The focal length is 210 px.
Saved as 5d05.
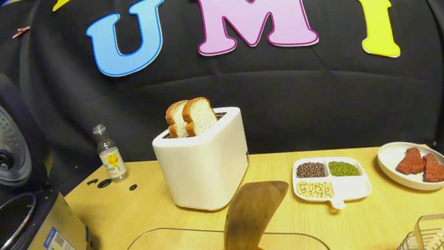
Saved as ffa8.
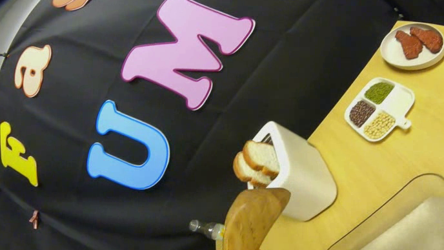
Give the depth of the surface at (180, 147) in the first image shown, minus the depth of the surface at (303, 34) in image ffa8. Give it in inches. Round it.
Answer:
-9
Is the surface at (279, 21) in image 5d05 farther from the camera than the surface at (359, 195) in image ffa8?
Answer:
Yes
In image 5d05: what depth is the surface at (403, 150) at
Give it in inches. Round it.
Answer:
16
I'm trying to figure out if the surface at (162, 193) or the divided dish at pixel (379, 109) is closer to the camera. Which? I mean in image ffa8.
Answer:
divided dish at pixel (379, 109)
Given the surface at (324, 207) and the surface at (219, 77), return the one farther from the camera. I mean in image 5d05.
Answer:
surface at (219, 77)
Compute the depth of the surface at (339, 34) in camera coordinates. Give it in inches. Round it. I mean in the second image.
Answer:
22
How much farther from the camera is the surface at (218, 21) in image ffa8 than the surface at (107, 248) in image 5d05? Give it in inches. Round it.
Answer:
10
